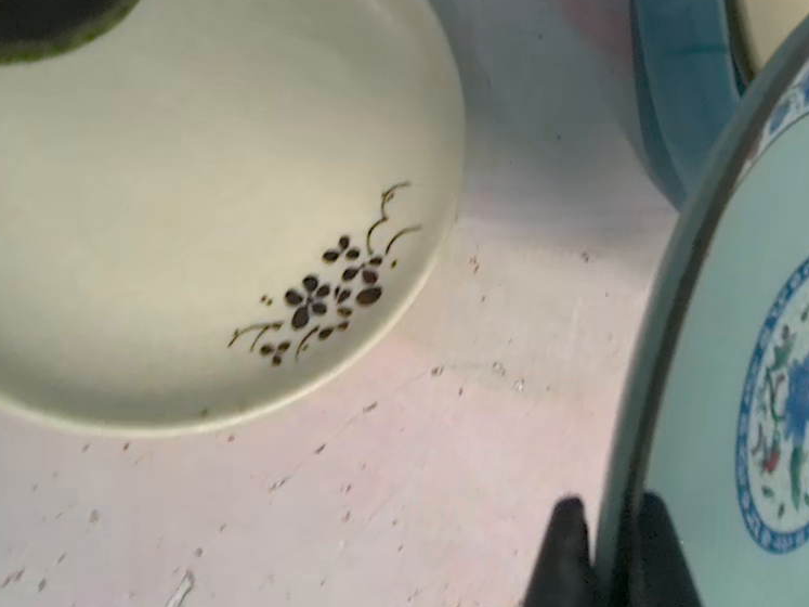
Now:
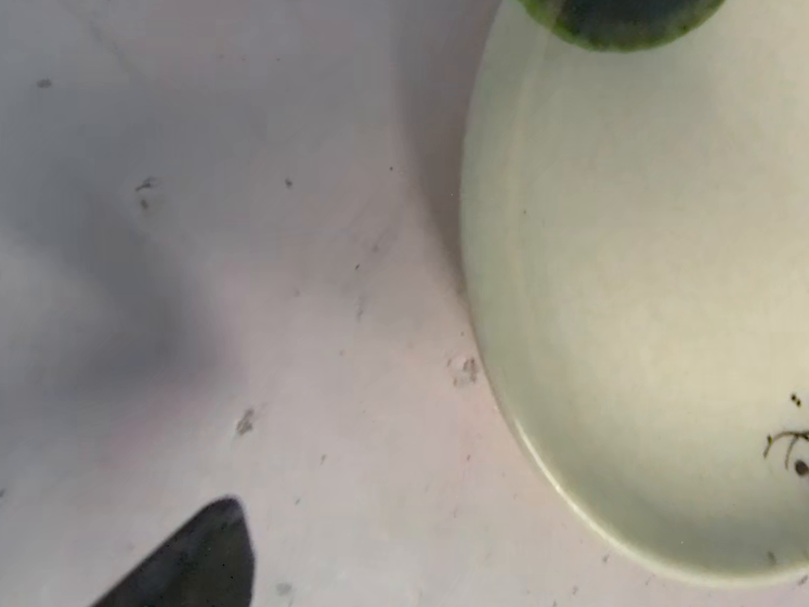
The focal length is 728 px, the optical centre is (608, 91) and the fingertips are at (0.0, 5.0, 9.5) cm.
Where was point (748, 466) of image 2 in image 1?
[209, 354]
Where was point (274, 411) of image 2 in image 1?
out of view
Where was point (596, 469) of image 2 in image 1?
[17, 368]
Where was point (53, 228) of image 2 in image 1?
out of view
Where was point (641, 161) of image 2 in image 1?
[59, 139]
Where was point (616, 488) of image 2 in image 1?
[39, 378]
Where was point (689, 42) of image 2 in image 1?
[99, 46]
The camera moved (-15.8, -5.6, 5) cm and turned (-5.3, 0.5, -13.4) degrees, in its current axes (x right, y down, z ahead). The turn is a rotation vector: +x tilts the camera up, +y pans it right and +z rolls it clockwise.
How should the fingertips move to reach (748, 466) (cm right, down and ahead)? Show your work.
Match in image 1: (209, 354)
Lens distortion: small
Without the rotation = (209, 354) rotated by (5.3, -0.5, 13.4) degrees = (168, 185)
Shift in x = 168 - 748 = -580 px
Pixels from centre = 168 - 608 = -440 px
Depth = (focal length * move right - pixels from centre * move ahead) / shift = (728 * (-15.8) - (-440) * 5) / (-580) = (-11502.4 - (-2200)) / (-580) = -9302.4 / (-580) = 16.0 cm
Right of the camera ~ 3.1 cm
Down from the camera ~ 7.7 cm
From the fingertips = (right, down, depth) - fingertips = (3.1, 7.7, 16.0) - (0.0, 5.0, 9.5) = (3.1, 2.7, 6.5) cm
Between the fingers? no
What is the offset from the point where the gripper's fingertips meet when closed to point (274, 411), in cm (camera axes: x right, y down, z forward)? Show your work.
Match in image 1: out of view, so can't triangulate
Depth ~ 11.8 cm
Right of the camera ~ -5.4 cm
Down from the camera ~ 4.8 cm
From the fingertips = (right, down, depth) - fingertips = (-5.4, 4.8, 11.8) - (0.0, 5.0, 9.5) = (-5.4, -0.2, 2.3) cm
Between the fingers? no
